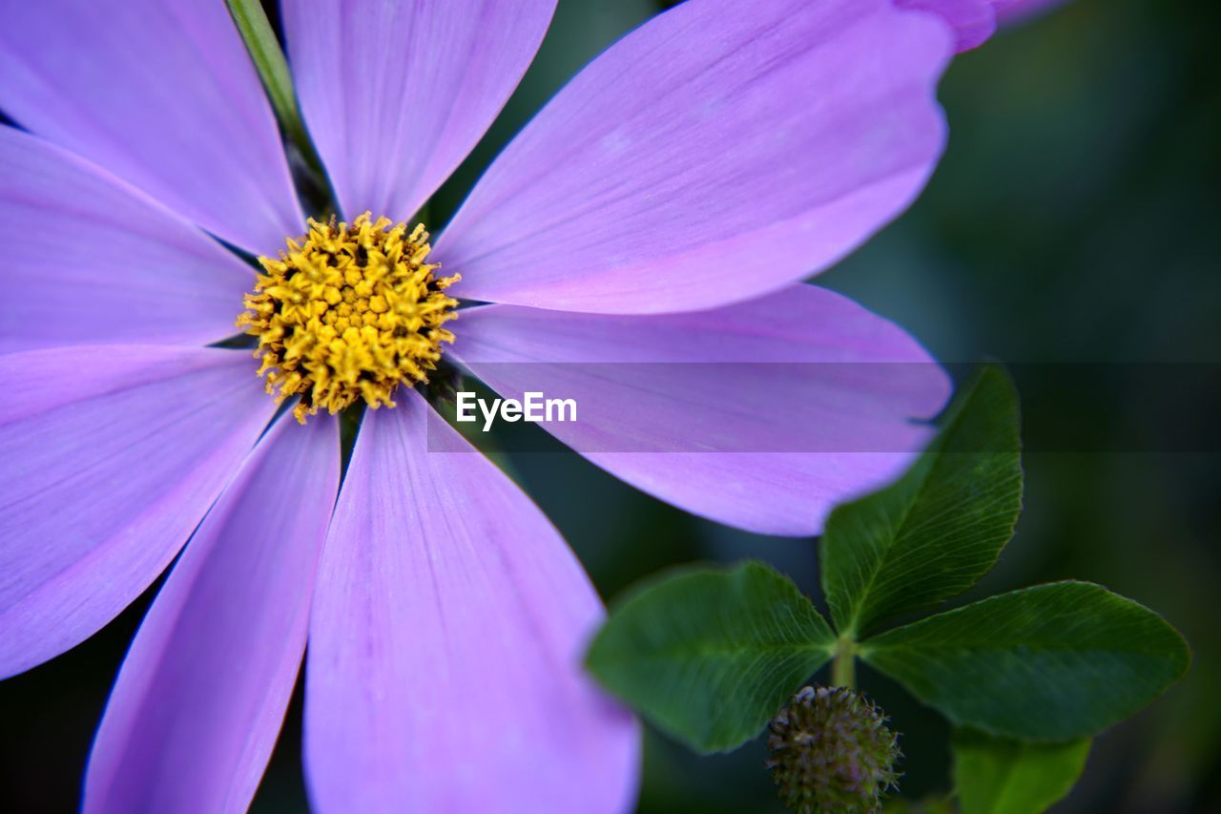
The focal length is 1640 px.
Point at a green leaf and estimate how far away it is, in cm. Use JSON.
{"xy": [1036, 660], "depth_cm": 9.8}
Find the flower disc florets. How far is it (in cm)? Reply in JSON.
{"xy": [349, 314], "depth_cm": 11.4}
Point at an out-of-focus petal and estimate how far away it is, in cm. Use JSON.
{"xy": [727, 399], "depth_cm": 10.8}
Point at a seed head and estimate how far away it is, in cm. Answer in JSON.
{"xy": [832, 752], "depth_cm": 9.7}
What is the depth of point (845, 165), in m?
0.099
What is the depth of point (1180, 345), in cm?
14.9
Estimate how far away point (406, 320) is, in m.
0.113
